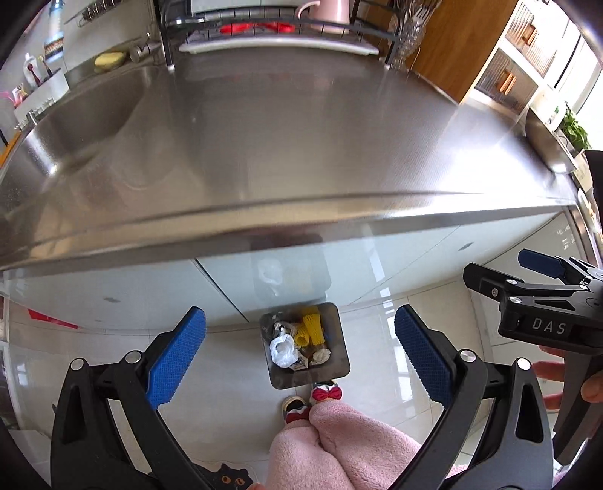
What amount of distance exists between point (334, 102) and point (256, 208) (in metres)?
0.178

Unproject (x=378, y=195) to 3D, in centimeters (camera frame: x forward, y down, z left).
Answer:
(18.0, -3.9, -6.3)

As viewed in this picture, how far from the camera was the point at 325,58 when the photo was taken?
312 millimetres

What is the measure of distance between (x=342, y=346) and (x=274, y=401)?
430 millimetres

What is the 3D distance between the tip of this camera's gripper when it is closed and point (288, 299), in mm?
386

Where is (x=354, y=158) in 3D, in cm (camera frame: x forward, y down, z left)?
(19.6, -7.6, -4.8)

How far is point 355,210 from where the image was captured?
170 millimetres

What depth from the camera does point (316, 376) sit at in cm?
54.8

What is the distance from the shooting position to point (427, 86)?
0.339 meters

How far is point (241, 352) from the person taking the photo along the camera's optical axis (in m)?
0.805

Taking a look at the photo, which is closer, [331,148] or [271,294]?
[331,148]

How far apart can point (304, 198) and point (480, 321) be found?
4.395 ft

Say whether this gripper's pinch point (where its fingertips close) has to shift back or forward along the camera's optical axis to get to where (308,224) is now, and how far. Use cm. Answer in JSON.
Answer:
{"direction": "forward", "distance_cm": 3.2}

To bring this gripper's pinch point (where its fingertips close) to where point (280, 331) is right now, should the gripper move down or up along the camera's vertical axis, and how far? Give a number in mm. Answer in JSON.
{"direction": "down", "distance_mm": 216}

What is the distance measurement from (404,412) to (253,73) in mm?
1236

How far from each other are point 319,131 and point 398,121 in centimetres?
11.6

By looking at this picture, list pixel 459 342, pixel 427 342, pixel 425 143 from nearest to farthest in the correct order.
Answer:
pixel 427 342 → pixel 425 143 → pixel 459 342

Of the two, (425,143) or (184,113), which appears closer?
(184,113)

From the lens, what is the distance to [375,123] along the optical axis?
0.228m

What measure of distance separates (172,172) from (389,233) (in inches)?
7.84

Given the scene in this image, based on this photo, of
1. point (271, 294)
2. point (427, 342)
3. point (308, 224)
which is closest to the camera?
point (427, 342)

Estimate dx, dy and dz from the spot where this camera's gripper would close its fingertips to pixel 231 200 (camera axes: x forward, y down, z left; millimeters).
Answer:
(31, -66, 51)

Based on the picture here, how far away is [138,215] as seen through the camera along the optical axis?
0.147 m

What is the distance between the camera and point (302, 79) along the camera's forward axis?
260mm

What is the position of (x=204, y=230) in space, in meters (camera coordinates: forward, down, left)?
(0.149, -0.008, 0.067)

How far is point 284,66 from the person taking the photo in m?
0.278

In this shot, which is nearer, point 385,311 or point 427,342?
point 427,342
